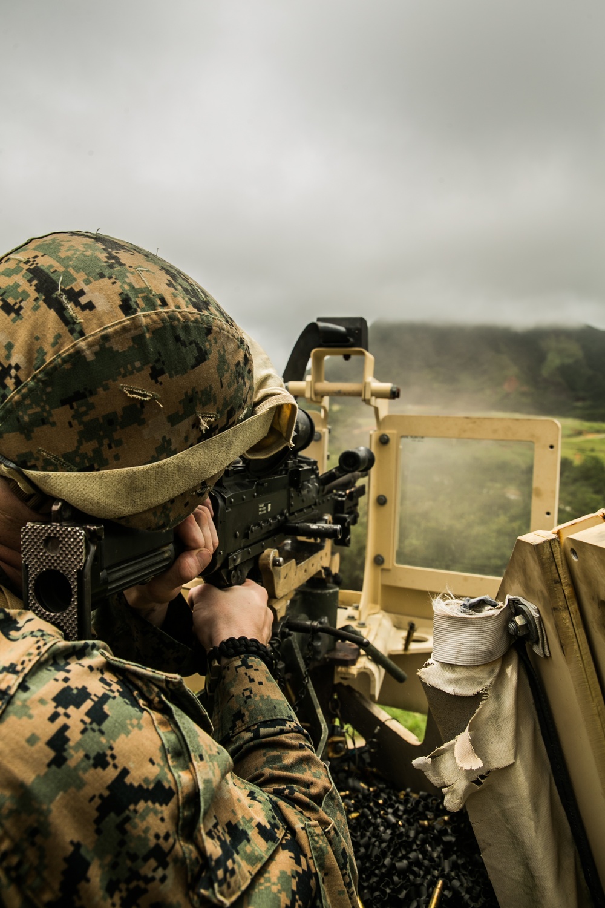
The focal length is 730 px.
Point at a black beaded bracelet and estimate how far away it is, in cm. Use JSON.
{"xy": [241, 650], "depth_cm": 83.9}
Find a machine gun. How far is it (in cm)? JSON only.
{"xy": [248, 525], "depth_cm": 121.6}
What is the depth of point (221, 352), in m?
0.706
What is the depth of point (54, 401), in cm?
62.7
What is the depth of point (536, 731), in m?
0.869
